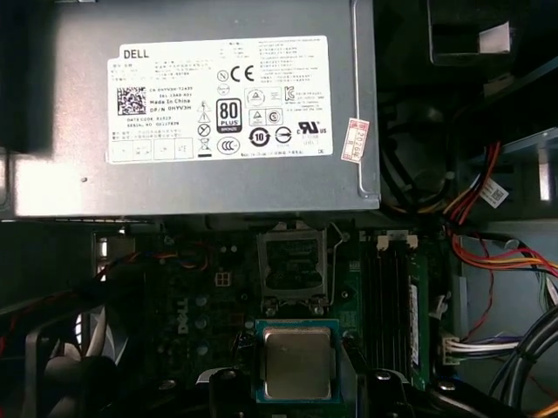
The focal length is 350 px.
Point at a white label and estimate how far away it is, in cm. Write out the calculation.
Pixel: (219, 104)
Edges: (108, 104), (330, 95)
Apparent size = √((330 − 108)² + (104 − 95)²) = 222 px
Physical size ≈ 7.8 cm
Distance = focal length × physical size / apparent size = 350 × 7.8 / 222 = 12.3 cm
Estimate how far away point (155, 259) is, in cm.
25.5
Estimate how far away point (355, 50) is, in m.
0.121
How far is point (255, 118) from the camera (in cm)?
12.0
